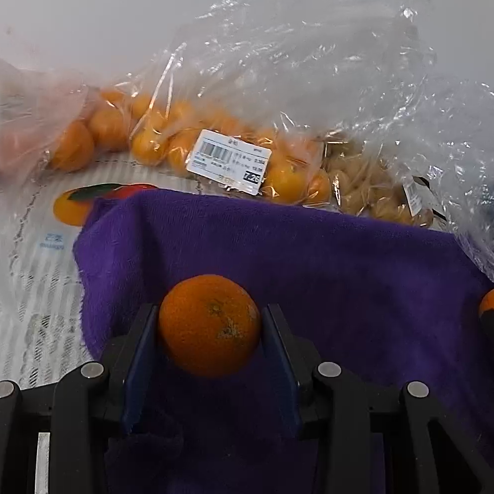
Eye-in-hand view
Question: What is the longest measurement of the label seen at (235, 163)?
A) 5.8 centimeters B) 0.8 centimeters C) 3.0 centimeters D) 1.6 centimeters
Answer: A

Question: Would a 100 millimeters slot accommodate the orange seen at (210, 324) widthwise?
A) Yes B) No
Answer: A

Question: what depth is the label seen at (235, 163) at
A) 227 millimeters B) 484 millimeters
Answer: A

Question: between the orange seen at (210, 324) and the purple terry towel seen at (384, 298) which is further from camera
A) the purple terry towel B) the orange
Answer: A

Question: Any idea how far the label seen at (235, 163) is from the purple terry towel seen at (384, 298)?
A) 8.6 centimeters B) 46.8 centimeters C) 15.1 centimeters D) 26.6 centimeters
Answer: C

